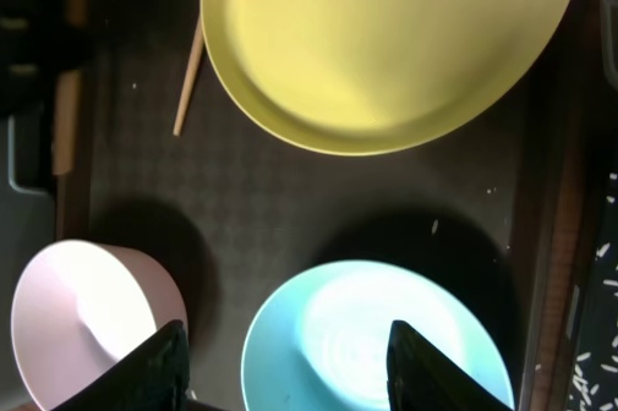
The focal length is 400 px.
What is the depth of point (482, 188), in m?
0.197
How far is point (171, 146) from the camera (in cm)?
26.3
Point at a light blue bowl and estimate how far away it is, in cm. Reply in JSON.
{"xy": [301, 395], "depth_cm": 21.9}
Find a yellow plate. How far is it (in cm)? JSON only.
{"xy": [357, 70], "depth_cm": 21.5}
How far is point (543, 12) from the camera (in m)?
0.172
